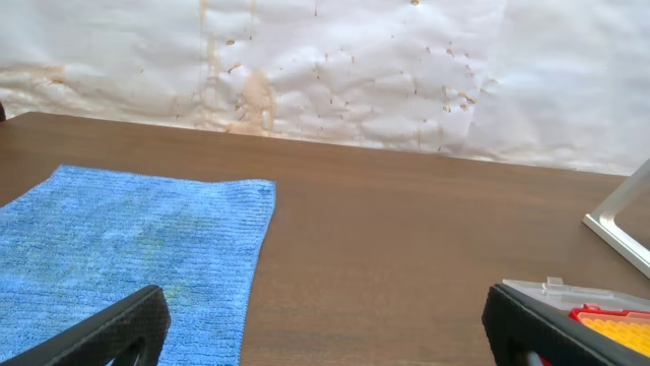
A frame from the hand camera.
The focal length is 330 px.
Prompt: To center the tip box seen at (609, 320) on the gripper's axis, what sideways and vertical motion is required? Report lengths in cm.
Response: Right 21.1cm, then down 12.6cm.

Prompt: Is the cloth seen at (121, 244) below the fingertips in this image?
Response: No.

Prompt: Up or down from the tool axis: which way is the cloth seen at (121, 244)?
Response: Down.

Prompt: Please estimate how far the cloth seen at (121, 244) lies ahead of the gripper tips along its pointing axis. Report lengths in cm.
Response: 18.8cm.

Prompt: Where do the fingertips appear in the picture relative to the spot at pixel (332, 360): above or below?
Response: Above.

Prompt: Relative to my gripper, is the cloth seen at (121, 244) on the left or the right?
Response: Left.

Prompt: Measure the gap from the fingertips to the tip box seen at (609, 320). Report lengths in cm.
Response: 27.2cm.

